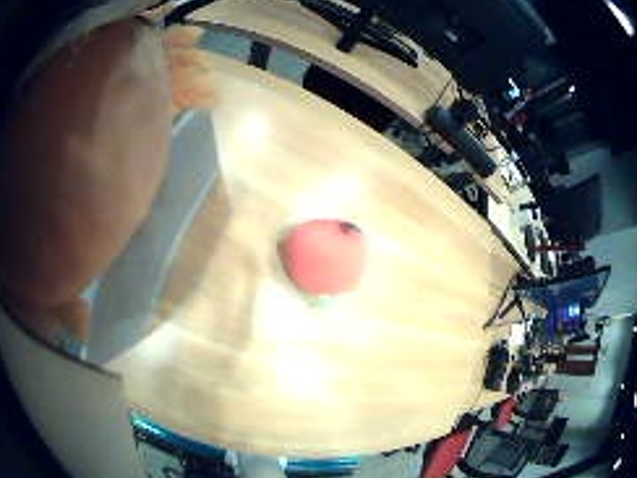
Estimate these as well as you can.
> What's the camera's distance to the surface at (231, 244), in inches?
approx. 11.9in
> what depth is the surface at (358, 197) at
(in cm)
approx. 39.2cm
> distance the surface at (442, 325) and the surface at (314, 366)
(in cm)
approx. 33.3cm
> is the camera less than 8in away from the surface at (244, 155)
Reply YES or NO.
NO
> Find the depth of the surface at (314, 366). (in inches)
approx. 12.1in
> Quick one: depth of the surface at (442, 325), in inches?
approx. 16.3in
